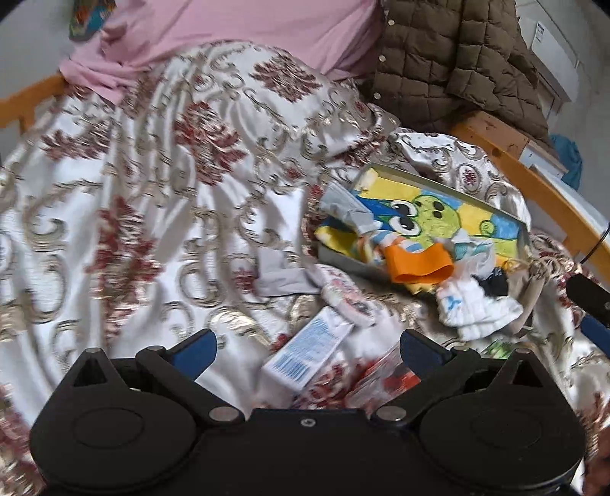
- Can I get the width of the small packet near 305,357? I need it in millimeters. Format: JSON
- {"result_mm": 38}
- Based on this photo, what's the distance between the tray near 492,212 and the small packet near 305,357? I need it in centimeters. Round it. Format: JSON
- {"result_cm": 48}
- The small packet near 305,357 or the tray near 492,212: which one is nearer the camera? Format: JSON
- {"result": "small packet"}
